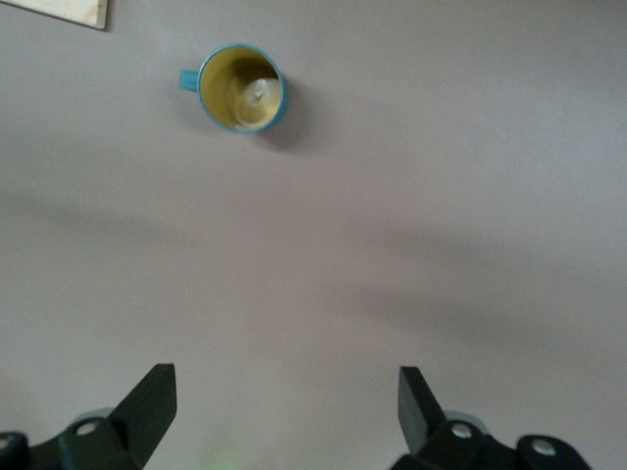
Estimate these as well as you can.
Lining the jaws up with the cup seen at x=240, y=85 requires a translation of 76 millimeters left and 205 millimeters up.
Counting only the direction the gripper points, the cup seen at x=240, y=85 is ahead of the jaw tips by 313 millimeters.
